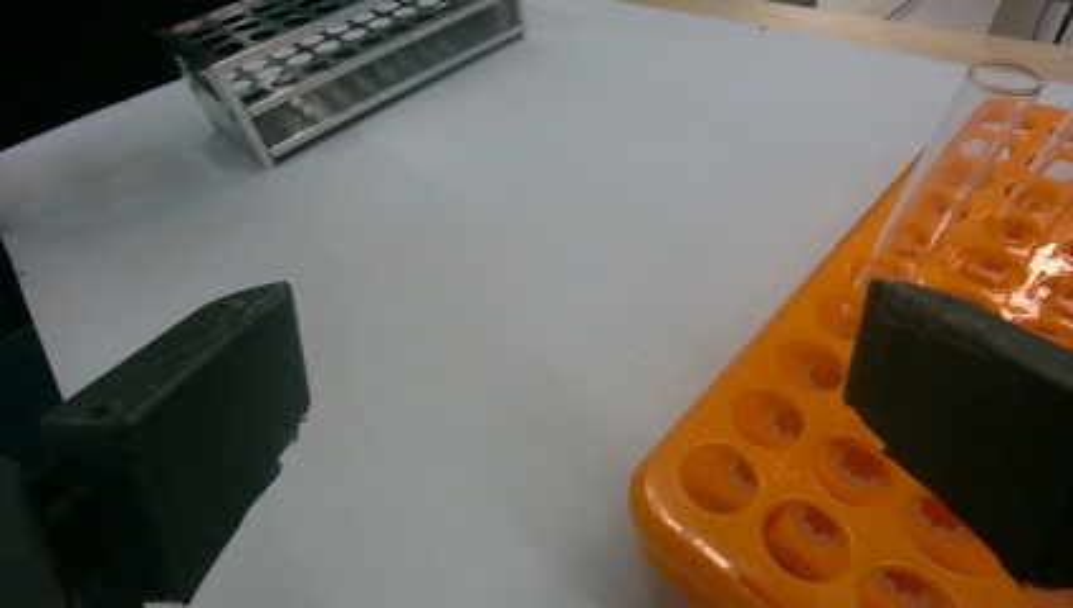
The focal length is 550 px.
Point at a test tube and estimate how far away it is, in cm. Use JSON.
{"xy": [1000, 89], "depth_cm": 11.9}
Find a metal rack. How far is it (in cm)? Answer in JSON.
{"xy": [292, 64], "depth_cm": 36.5}
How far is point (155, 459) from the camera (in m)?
0.06
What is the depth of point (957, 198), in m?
0.15
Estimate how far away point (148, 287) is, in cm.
30.2
